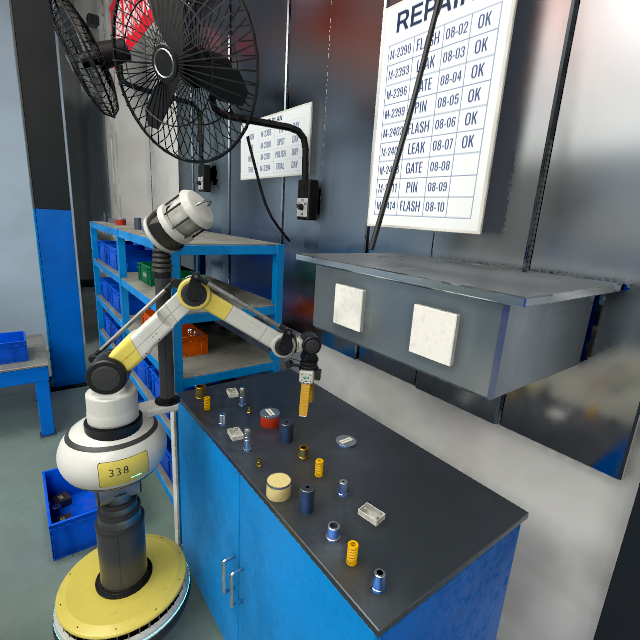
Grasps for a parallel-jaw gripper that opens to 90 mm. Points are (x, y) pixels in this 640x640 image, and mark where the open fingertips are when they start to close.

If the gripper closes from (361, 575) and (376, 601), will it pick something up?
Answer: No

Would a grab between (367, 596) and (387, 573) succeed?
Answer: Yes

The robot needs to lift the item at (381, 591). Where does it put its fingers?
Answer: [[366, 582], [390, 588]]

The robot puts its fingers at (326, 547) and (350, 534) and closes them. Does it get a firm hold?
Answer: No

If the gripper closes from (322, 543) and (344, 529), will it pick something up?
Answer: Yes

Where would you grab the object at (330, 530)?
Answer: [[322, 533], [343, 536]]

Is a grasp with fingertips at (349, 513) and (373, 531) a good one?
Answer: No

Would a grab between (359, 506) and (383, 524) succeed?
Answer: Yes

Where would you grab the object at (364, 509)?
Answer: [[368, 526], [383, 510]]

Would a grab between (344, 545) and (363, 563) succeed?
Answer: Yes

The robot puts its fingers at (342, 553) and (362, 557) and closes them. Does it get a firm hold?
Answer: Yes

